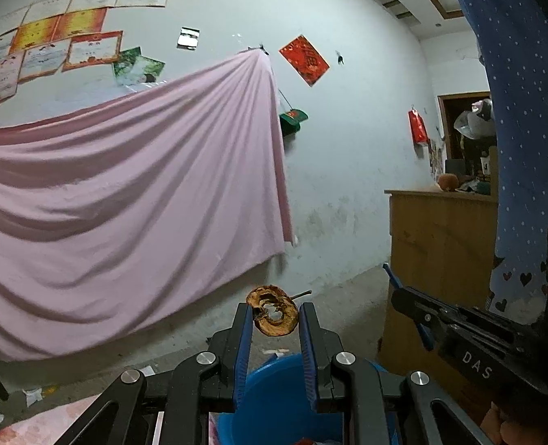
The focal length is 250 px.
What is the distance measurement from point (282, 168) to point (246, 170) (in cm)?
18.8

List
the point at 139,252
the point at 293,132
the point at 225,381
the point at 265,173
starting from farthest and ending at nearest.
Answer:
the point at 293,132 > the point at 265,173 > the point at 139,252 > the point at 225,381

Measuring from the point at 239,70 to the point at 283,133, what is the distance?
16.62 inches

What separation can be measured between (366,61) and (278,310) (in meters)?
2.390

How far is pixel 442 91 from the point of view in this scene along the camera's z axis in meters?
2.702

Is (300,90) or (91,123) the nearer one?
(91,123)

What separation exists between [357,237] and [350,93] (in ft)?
3.583

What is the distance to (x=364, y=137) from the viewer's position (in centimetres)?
174.6

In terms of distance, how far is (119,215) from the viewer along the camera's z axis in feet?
2.801

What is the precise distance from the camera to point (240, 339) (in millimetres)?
88

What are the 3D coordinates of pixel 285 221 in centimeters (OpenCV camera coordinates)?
(5.9, -0.6, 124.3)

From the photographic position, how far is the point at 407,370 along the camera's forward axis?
695 mm

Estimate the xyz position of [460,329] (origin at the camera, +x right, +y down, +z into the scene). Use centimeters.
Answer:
(9.3, 5.0, 9.0)

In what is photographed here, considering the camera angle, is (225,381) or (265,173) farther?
(265,173)

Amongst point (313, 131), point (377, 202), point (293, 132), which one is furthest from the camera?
point (377, 202)

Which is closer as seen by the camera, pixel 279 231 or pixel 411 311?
pixel 411 311

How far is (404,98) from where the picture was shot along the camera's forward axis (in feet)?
7.105

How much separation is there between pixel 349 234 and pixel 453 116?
9.263 feet

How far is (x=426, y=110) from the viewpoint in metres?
2.549

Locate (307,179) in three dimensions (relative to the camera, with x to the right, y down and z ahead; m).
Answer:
(0.197, -0.252, 1.448)

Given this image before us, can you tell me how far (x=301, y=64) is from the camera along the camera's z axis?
1375 millimetres

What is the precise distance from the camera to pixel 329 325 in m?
1.211

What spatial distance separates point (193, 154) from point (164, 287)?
1.892 feet
